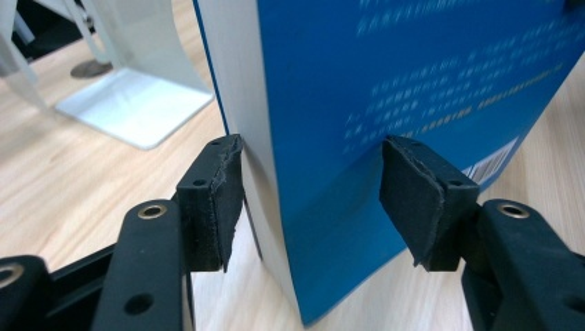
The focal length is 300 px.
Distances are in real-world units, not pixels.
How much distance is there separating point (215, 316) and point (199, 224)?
96 mm

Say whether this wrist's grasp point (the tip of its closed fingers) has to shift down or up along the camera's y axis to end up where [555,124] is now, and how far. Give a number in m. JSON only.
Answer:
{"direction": "up", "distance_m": 0.036}

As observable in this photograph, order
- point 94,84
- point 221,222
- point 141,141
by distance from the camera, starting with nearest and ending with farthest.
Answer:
1. point 221,222
2. point 141,141
3. point 94,84

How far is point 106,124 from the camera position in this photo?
263 mm

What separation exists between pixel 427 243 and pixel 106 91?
0.33 metres

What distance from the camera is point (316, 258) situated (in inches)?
4.89

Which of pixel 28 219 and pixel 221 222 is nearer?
pixel 221 222

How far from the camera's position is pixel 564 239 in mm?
174

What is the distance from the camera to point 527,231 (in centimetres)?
5.9

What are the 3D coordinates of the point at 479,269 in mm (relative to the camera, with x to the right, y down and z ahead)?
(42, 23, 67)

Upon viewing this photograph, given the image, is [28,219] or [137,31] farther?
[137,31]

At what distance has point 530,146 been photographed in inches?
8.97

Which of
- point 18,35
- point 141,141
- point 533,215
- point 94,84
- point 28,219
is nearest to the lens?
point 533,215

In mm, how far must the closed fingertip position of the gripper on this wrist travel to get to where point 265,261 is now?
74

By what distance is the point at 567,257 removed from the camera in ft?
0.18

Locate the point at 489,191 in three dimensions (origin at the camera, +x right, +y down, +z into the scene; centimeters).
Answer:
(13.3, 1.7, 20.1)

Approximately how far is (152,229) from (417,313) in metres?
0.14

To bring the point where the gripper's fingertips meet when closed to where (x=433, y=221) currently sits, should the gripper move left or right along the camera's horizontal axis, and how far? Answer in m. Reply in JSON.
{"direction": "right", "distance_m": 0.025}

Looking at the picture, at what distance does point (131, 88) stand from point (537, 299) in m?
0.34

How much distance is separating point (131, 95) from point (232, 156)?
25.4 centimetres

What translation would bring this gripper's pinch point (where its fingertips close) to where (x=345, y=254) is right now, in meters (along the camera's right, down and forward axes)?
(0.014, 0.039, 0.025)

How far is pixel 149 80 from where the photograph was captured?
0.31 meters

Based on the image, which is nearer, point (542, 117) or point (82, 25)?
point (542, 117)

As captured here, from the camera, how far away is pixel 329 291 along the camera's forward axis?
14.4 cm

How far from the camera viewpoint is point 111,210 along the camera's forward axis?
20.0cm

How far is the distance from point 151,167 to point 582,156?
12.60 inches

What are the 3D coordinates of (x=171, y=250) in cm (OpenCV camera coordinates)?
(-2.5, 1.7, 6.1)
